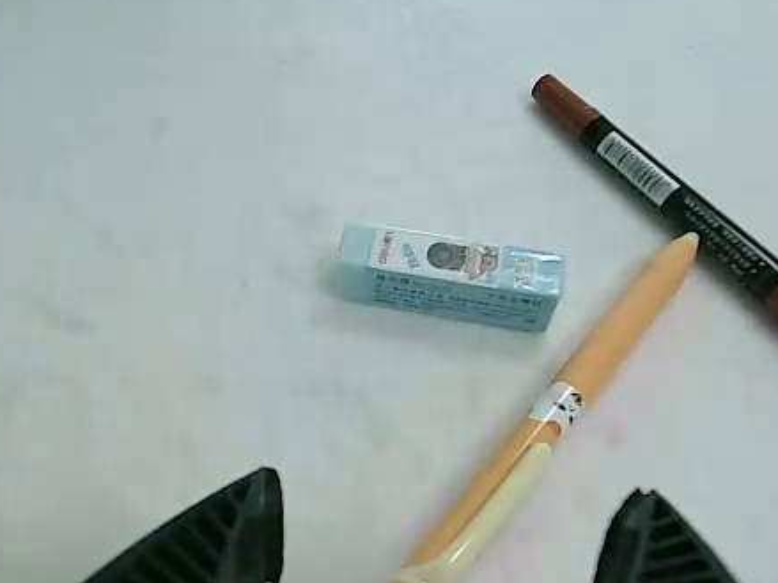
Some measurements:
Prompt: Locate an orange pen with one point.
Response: (546, 427)

